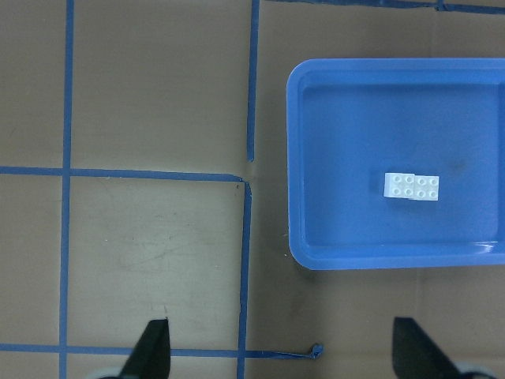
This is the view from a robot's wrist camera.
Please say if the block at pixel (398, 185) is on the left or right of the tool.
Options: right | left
right

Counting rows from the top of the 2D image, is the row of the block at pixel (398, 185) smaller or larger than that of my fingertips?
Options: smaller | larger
smaller

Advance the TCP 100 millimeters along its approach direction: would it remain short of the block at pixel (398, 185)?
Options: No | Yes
Yes

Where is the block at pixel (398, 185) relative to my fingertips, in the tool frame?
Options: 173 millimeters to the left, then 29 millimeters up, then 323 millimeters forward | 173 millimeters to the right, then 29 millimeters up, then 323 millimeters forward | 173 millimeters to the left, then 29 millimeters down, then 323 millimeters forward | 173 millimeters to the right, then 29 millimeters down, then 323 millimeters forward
173 millimeters to the right, then 29 millimeters up, then 323 millimeters forward

